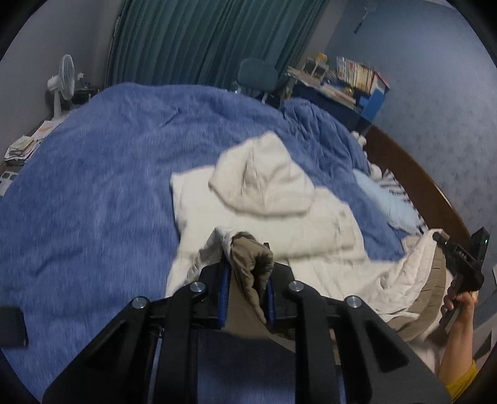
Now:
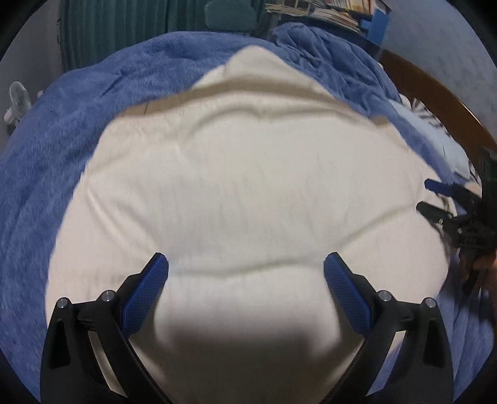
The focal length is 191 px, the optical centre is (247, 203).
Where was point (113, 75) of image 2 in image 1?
[172, 110]
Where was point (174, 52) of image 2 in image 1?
[214, 107]
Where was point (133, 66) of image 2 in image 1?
[186, 108]
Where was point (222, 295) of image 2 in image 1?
[234, 224]
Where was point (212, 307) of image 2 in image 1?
[231, 226]
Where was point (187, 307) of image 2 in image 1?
[223, 225]
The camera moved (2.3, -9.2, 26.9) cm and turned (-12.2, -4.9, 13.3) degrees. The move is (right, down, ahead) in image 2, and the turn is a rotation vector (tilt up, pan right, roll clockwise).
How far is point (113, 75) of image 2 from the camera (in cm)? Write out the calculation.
In image 1: (172, 110)
Lens distortion: too large to triangulate
Estimated depth: about 32.6 cm
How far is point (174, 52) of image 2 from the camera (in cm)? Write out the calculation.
In image 1: (214, 107)
Lens distortion: too large to triangulate
Estimated depth: about 40.0 cm
